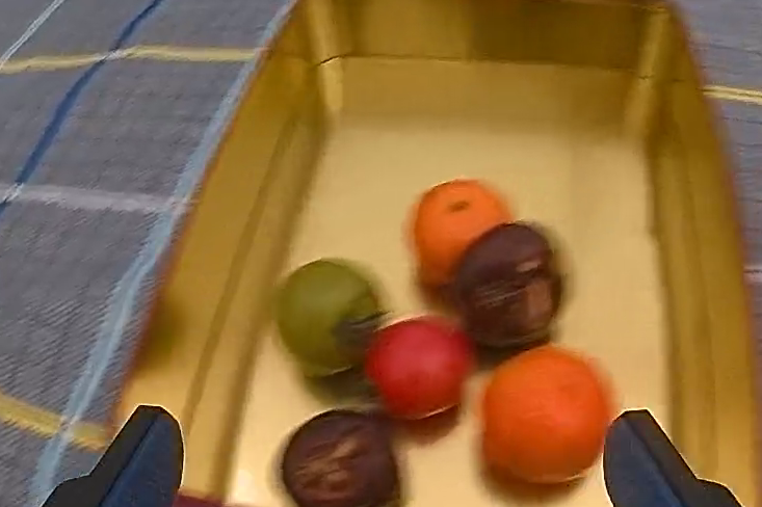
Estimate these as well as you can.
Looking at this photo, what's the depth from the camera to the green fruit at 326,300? 19.6 cm
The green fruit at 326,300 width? 3.4 cm
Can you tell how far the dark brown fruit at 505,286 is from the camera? 19.1 cm
